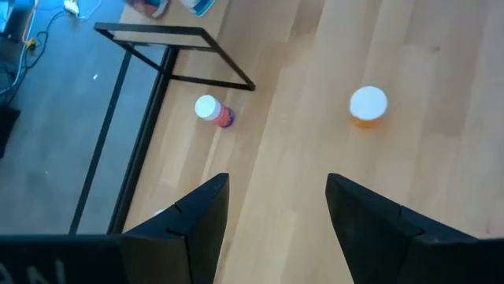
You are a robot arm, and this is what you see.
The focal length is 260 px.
**Question:** What distance lies between the white cap at (368,101) and the tips of the gripper?
**Answer:** about 27.9 cm

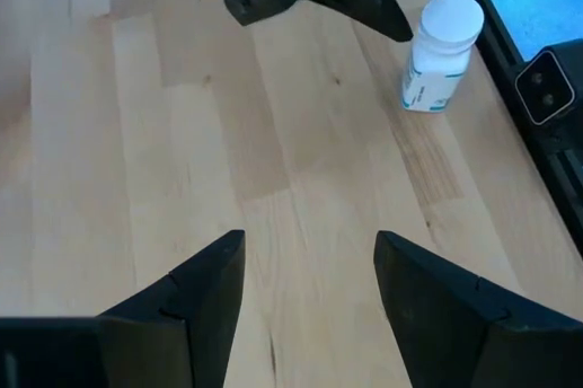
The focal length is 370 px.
**Question:** What distance lies between the white cap and the tips of the gripper?
**Answer:** about 21.3 cm

